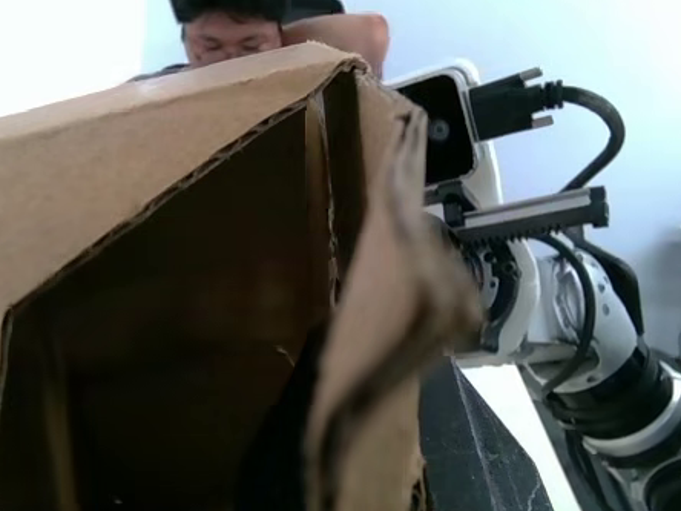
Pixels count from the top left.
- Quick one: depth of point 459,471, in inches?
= 2.6
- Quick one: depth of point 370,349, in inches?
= 2.5
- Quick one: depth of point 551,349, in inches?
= 12.0
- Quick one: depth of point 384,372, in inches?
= 2.4
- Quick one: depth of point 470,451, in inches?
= 2.7
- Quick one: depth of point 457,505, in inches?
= 2.5
